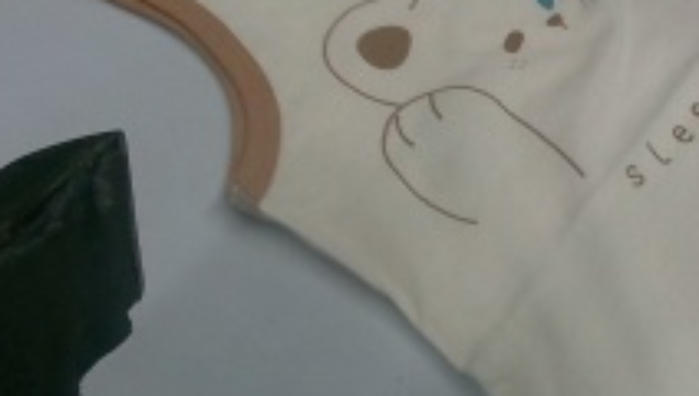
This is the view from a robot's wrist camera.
Taking depth into account, what's the distance between the point at (288, 259) and the point at (351, 51)?
1. 3.5 in
2. 6.8 in
3. 1.8 in
4. 0.9 in
Answer:
1
Taking depth into account, what's the distance between the point at (384, 199) and the point at (601, 348)?
1. 10.4 in
2. 7.1 in
3. 4.8 in
4. 3.2 in
Answer:
4
Taking depth into account, what's the distance between the point at (555, 34) and the point at (638, 136)?
1. 1.2 in
2. 4.0 in
3. 2.2 in
Answer:
3
How far back from the lens is the point at (638, 136)?
1. 9.7 in
2. 15.2 in
Answer:
1
Give me the range from the camera to the point at (384, 199).
1. 35.2 in
2. 9.4 in
3. 18.2 in
Answer:
2
distance camera the point at (288, 259)
1. 4.3 in
2. 9.1 in
Answer:
2
From this vantage point, how far off is the point at (555, 34)?
1. 33.4 in
2. 10.8 in
3. 19.0 in
Answer:
2
